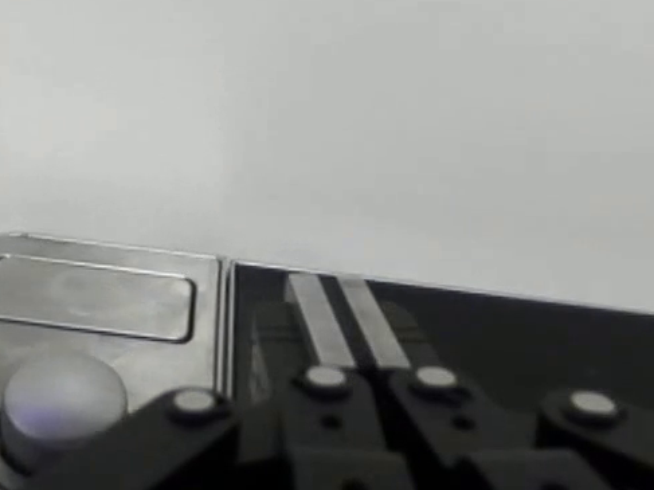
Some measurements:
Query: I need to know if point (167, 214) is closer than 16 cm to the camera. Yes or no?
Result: No
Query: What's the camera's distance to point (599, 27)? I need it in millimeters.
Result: 262
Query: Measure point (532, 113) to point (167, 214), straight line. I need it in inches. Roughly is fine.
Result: 4
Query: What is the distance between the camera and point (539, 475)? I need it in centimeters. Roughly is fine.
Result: 11
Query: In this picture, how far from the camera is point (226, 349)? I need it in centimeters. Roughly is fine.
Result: 25
